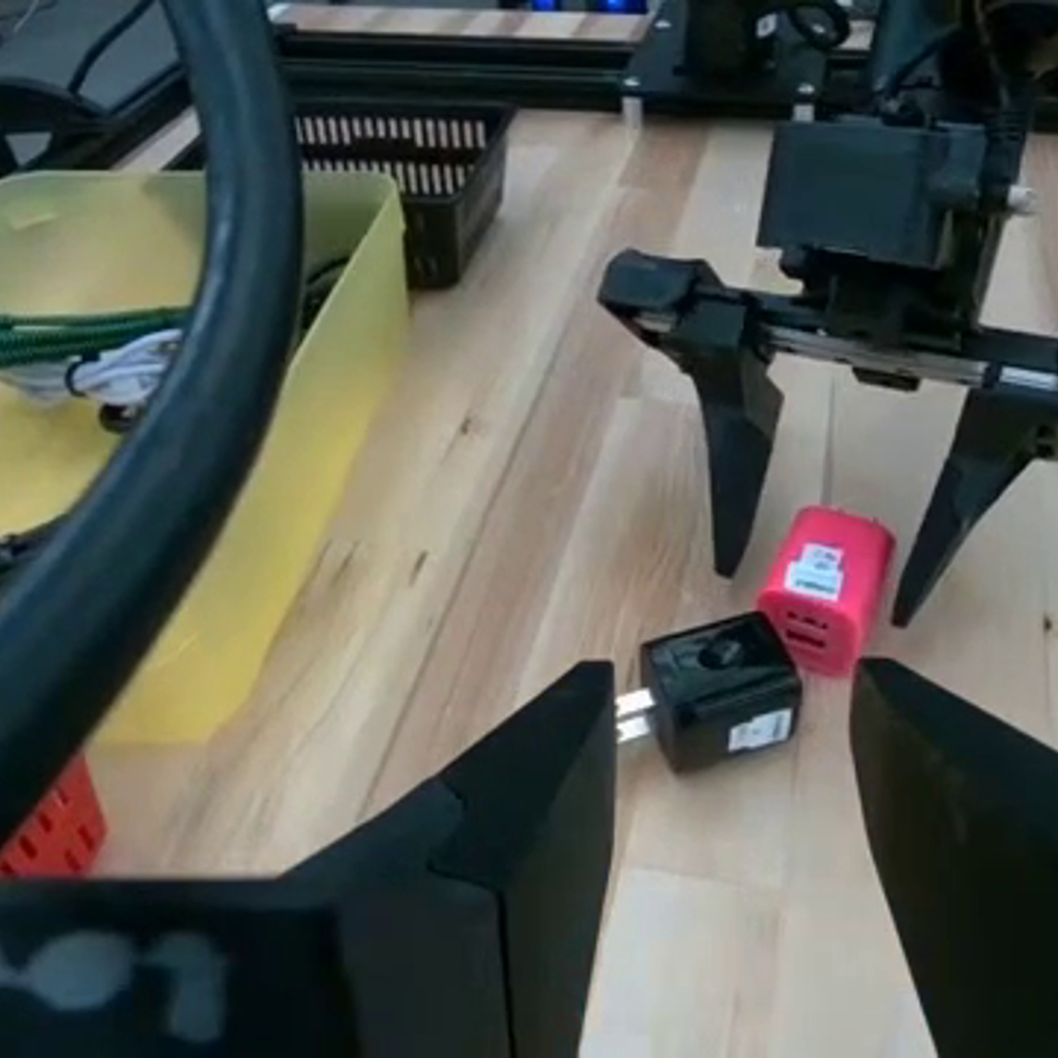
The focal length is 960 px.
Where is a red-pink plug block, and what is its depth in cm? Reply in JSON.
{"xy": [821, 592], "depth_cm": 28.2}
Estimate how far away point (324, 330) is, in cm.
33.2
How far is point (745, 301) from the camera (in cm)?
30.2
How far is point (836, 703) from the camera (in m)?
0.29
